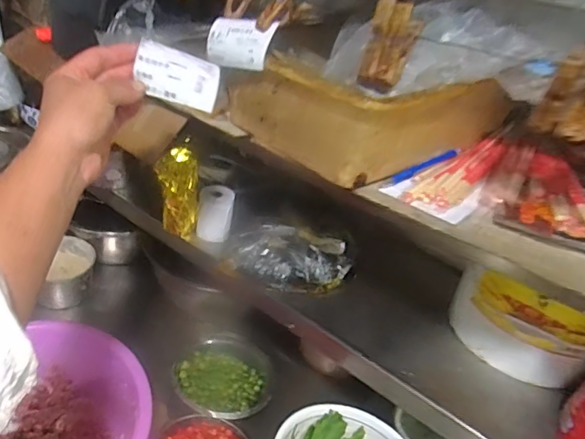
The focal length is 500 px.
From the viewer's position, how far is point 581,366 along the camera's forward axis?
0.681m

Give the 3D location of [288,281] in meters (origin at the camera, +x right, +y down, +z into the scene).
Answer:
(-0.012, 0.095, 0.774)

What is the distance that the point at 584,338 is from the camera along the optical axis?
2.194 feet

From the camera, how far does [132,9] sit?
697mm

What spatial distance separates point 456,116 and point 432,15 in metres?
0.136

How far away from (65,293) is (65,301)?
0.019 m

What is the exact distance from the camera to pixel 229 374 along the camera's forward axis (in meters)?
0.886

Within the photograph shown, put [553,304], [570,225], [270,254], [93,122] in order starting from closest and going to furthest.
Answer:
[93,122] < [570,225] < [553,304] < [270,254]

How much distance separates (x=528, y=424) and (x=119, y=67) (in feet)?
2.194

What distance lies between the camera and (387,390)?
817 millimetres

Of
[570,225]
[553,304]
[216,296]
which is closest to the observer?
[570,225]

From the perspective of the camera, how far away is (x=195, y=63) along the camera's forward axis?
45.7 centimetres

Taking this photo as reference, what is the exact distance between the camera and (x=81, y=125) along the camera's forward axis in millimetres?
366

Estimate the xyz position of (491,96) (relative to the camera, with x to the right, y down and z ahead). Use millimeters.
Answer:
(212, -136, 620)

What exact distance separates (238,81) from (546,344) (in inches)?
19.37

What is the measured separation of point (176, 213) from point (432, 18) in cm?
47.9

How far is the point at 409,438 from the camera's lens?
0.780 meters

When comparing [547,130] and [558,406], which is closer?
[547,130]

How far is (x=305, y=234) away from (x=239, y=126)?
258 millimetres

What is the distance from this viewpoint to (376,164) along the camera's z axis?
0.563m

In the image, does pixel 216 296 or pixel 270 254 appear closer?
pixel 270 254

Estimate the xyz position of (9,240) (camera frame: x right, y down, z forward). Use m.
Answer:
(-0.187, 0.014, 0.298)
